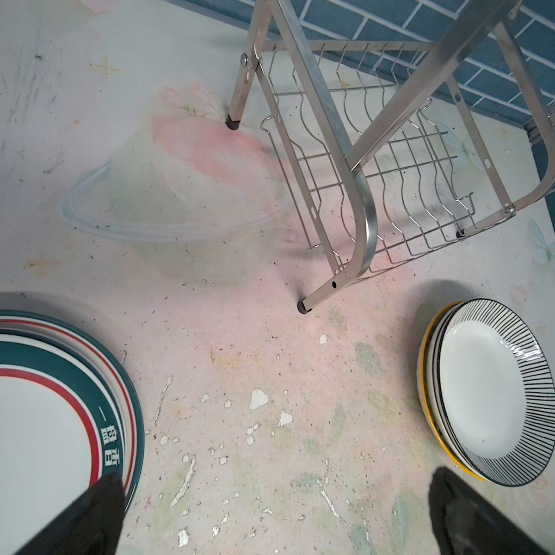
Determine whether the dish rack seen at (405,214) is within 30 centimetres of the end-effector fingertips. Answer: no
